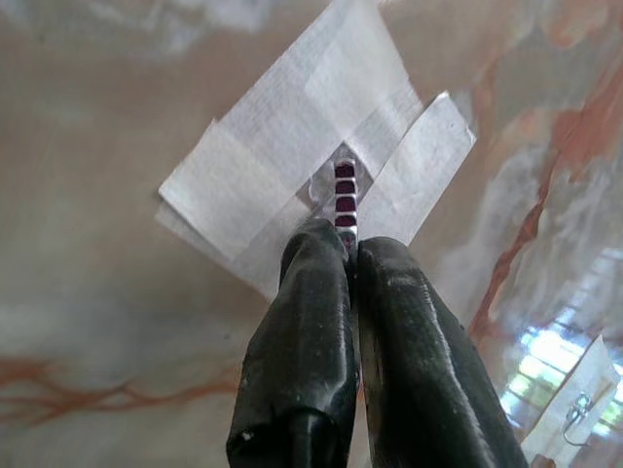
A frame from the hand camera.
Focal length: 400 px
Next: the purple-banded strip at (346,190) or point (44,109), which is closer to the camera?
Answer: point (44,109)
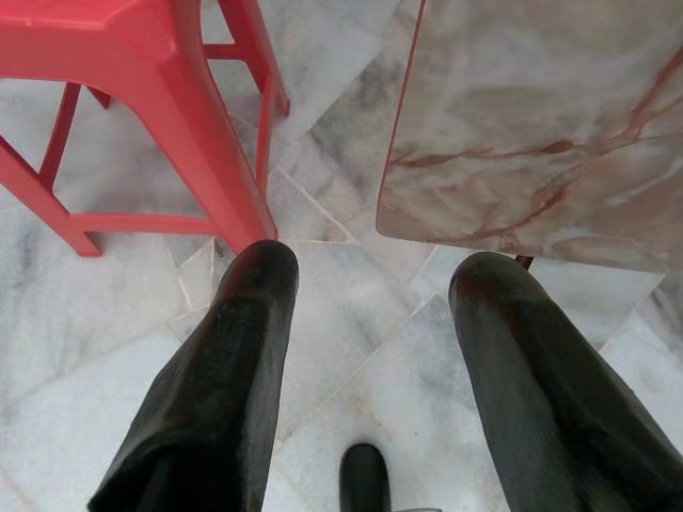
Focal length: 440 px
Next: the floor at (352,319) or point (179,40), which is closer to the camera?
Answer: point (179,40)
